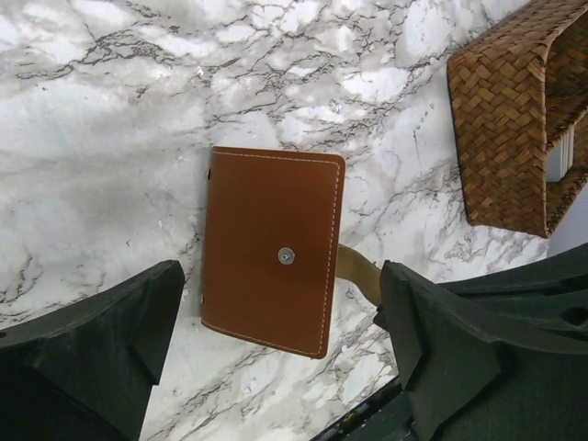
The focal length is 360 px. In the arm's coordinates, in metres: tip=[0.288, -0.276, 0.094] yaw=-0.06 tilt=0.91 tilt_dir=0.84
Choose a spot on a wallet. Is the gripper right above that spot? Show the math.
Wallet: pixel (274, 199)
Where the gripper would land: (209, 239)
Offset right in the image ≈ 0.021 m
Offset up in the image ≈ 0.024 m
Image right, in the arm's axes = (cos(yaw), sin(yaw)) = (cos(-0.06), sin(-0.06)) = (0.998, -0.060)
Image up, in the arm's axes = (-sin(yaw), cos(yaw)) = (0.060, 0.998)
Move = offset right × image right + offset up × image up = 0.021 × (0.998, -0.060) + 0.024 × (0.060, 0.998) = (0.022, 0.023) m
Target = tip + move = (0.288, -0.276) + (0.022, 0.023) = (0.310, -0.253) m
Distance to move = √(0.022² + 0.023²) = 0.032 m
Lined up (within 0.02 m)? 0.032 ≥ 0.02, so no
